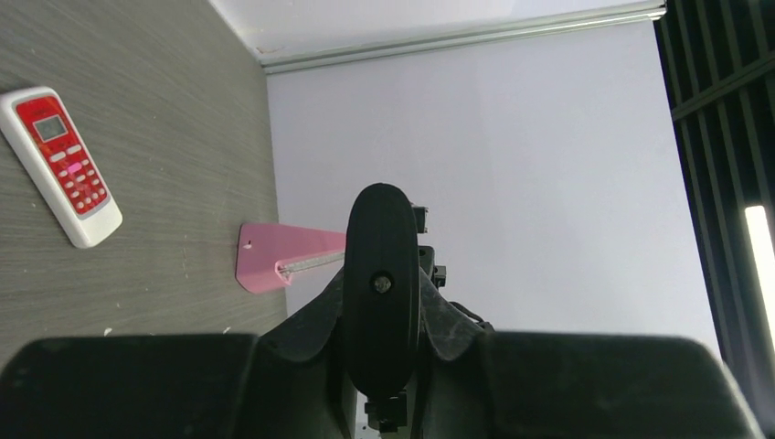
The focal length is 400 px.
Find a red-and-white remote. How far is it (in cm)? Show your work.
Pixel: (36, 123)
Endpoints: (32, 179), (86, 149)
Size in pixels = sqrt((86 - 32)^2 + (179 - 149)^2) = 62 px
Physical size: about 5.0 cm
Distance from the camera = focal length * physical size / size in pixels = 400 * 5.0 / 62 = 32.3 cm
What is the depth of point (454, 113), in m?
0.918
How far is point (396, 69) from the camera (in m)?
0.937
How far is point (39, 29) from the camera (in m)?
0.338
